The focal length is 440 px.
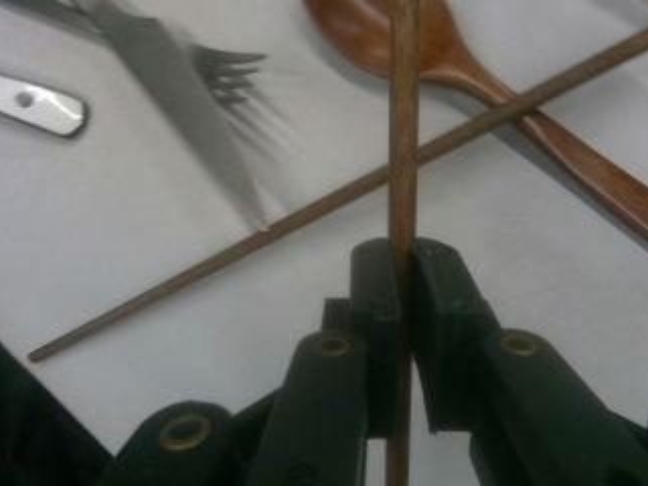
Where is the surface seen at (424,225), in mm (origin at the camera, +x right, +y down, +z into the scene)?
(37, -6, 158)

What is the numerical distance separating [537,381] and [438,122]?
123 millimetres

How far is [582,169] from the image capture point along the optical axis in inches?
5.66

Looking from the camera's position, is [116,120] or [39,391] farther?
[39,391]

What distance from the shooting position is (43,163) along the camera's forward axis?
18.8 cm

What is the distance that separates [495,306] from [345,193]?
67 millimetres

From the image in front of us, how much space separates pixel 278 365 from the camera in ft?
0.530

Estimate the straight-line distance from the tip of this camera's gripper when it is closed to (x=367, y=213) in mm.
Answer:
54

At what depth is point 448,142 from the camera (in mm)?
146

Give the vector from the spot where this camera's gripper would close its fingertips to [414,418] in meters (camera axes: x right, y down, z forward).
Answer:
(0.013, 0.054, 0.039)

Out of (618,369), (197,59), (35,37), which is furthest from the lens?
(35,37)

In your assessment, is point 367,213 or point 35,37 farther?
point 35,37

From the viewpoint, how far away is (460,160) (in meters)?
0.158

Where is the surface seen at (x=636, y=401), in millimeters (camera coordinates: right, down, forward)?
(105, 53, 138)

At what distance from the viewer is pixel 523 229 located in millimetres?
151

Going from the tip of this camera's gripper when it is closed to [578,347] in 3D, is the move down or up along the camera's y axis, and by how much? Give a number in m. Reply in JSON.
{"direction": "down", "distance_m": 0.029}

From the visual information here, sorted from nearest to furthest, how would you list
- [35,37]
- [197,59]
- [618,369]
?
[618,369] → [197,59] → [35,37]

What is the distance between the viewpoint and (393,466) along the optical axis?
0.297 feet

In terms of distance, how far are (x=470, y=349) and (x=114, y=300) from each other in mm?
148

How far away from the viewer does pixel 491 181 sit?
0.156 metres

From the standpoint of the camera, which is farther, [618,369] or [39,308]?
[39,308]

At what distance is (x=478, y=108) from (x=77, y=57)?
0.542 ft

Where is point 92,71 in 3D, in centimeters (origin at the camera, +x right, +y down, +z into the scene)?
(-9.5, -7.1, 19.0)

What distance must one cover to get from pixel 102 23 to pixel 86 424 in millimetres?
155

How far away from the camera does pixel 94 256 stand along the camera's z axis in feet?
0.588

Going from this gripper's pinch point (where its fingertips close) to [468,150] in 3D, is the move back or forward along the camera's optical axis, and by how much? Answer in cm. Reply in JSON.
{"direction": "forward", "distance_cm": 4.7}

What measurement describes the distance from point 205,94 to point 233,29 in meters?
0.038
